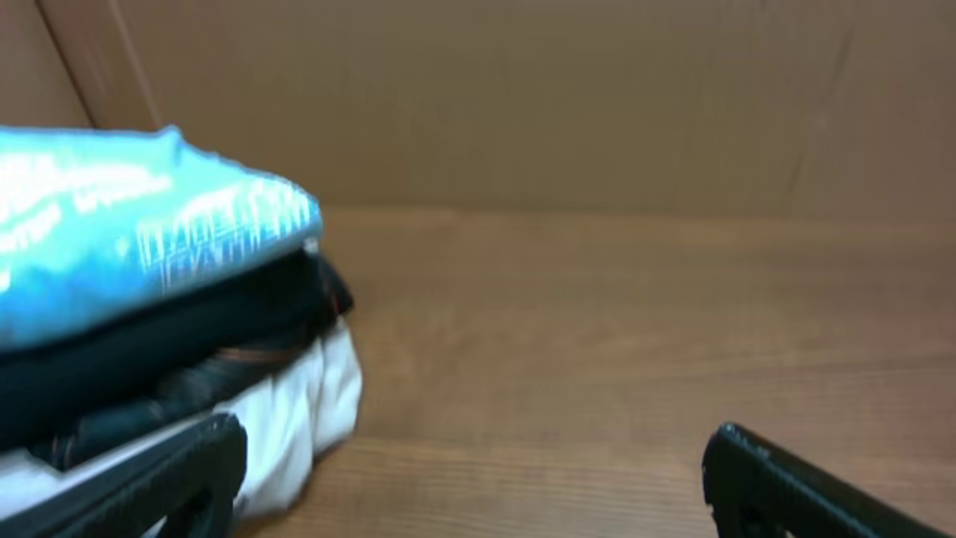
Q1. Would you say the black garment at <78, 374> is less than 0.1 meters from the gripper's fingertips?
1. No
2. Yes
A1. 1

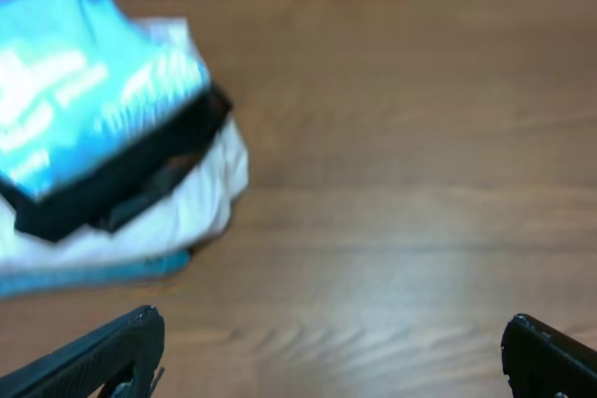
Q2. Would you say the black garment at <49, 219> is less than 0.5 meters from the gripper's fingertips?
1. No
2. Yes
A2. 2

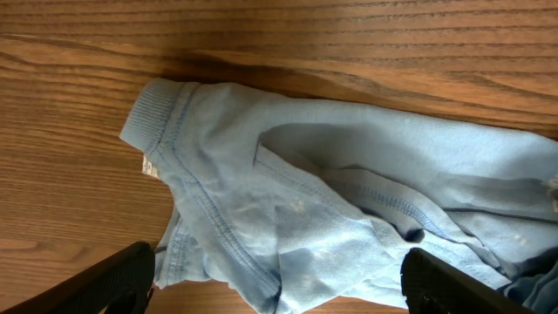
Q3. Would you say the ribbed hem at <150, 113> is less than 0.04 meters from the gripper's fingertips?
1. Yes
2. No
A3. 2

